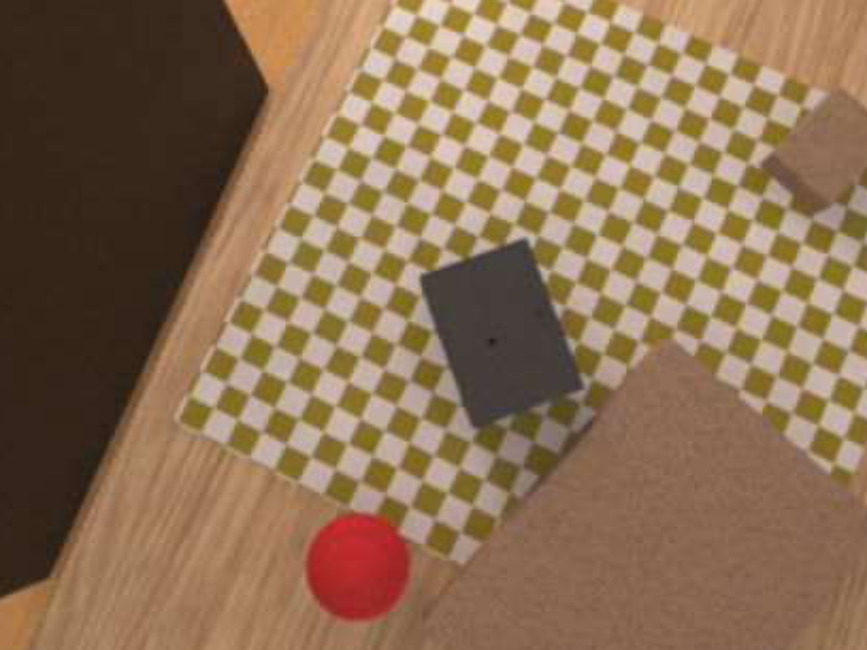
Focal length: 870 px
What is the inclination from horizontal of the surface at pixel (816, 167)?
roughly 0 deg

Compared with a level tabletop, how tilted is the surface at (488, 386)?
roughly 0 deg

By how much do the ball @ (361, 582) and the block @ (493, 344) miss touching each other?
roughly 8 cm

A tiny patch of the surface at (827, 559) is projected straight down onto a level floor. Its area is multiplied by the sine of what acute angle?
roughly 90 deg

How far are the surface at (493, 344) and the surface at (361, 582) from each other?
roughly 17 cm

